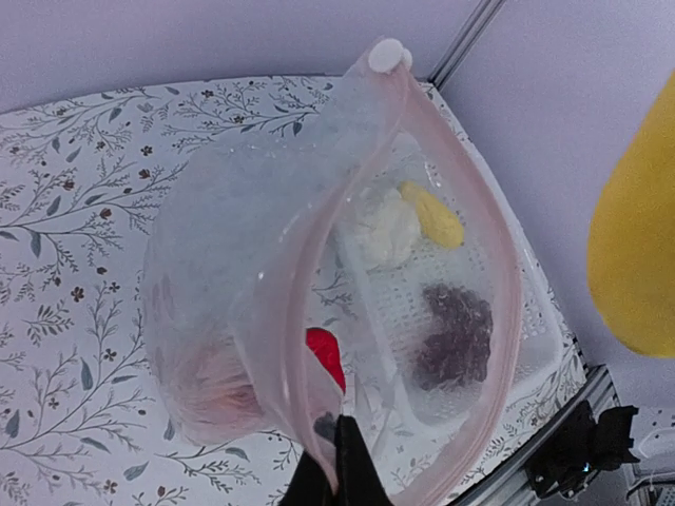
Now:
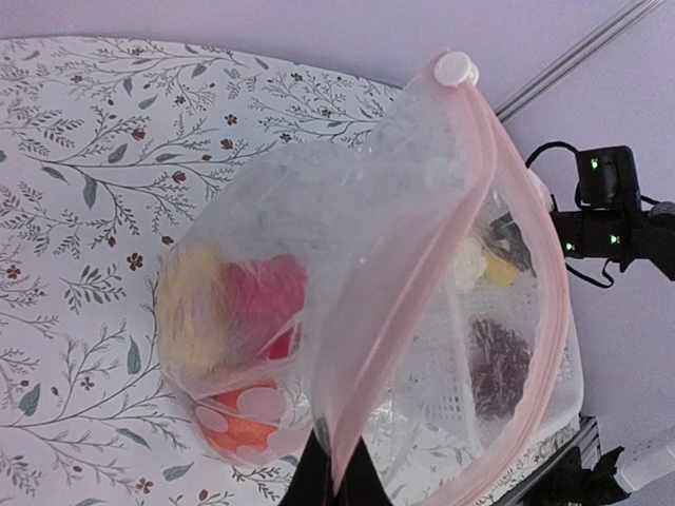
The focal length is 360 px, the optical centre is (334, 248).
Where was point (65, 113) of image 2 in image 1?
[9, 182]
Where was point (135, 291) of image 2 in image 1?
[80, 319]
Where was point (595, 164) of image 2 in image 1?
moved
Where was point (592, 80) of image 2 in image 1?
[520, 13]
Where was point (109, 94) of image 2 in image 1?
[41, 156]
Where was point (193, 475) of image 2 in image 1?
[149, 474]
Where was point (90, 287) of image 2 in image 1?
[45, 322]
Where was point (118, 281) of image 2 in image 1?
[66, 314]
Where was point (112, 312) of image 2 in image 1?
[65, 340]
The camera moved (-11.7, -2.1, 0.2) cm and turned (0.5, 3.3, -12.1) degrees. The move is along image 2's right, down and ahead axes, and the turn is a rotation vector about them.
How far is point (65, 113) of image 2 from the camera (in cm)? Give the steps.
Match in image 1: (9, 182)
Lens distortion: too large to triangulate
Depth by eye ≈ 31.3 cm
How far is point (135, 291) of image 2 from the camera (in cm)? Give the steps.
Match in image 1: (80, 319)
Lens distortion: too large to triangulate
Depth by eye ≈ 29.9 cm
